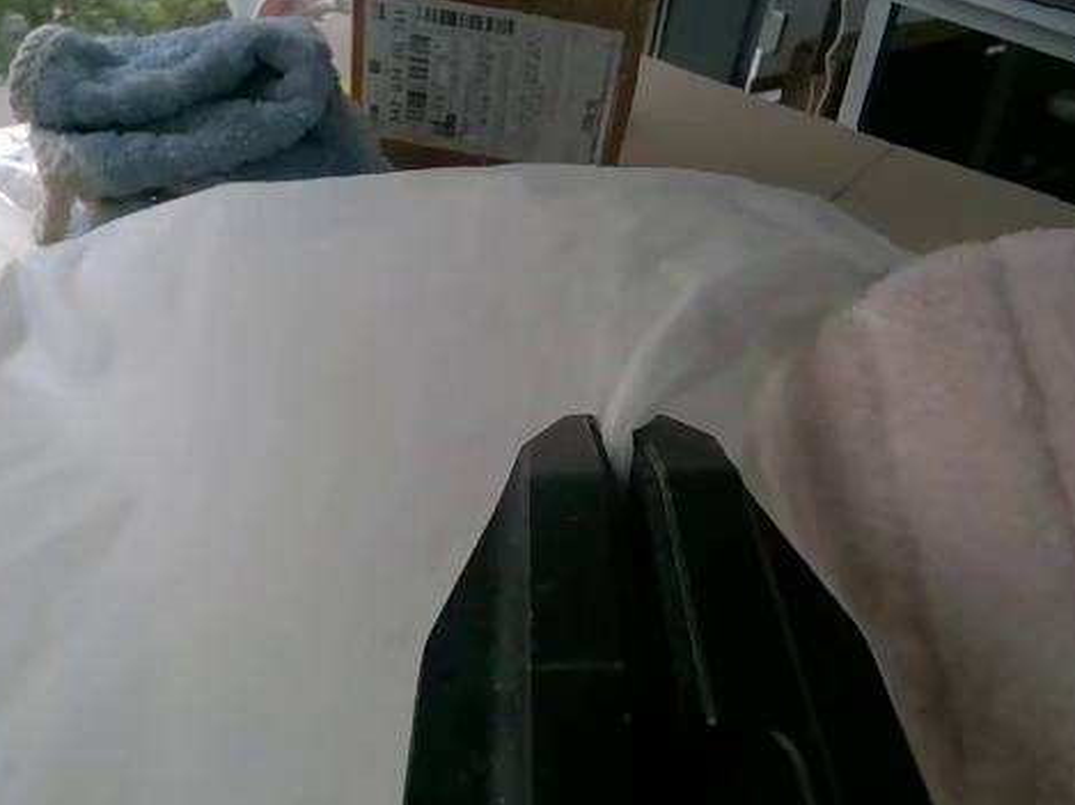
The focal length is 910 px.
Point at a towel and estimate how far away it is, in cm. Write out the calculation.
Pixel: (173, 113)
Edges: (17, 116), (352, 106)
Apparent size = √((352 - 17)² + (116 - 106)²) = 335 px
True size ≈ 12.8 cm
Distance from the camera = focal length · true size / apparent size = 910 · 12.8 / 335 = 34.8 cm
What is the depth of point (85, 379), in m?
0.179
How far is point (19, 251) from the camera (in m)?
0.352
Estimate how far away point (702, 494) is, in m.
0.074
